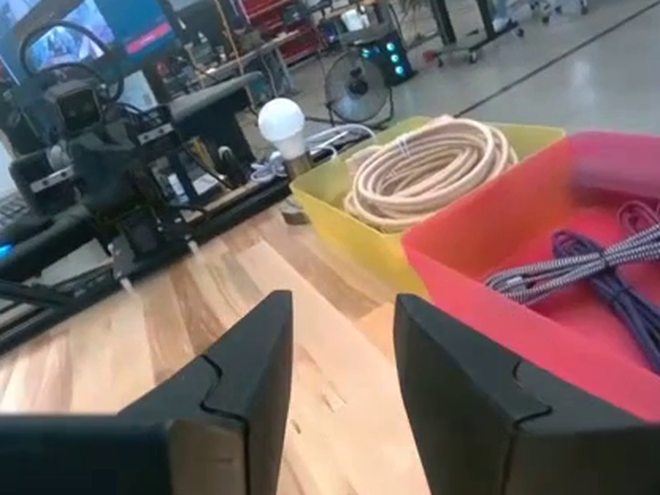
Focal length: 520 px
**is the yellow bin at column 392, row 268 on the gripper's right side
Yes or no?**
Yes.

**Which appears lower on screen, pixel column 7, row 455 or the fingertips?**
Pixel column 7, row 455.

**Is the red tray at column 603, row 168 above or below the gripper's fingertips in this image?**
Above.

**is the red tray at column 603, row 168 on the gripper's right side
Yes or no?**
Yes.

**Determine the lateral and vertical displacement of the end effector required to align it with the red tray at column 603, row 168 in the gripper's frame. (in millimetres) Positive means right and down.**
(227, 44)

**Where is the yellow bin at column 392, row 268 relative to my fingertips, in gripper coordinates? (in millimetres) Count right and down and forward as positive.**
(67, 129, 296)

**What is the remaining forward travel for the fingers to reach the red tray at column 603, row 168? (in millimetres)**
298

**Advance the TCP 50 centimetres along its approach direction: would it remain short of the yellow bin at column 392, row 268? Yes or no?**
No.

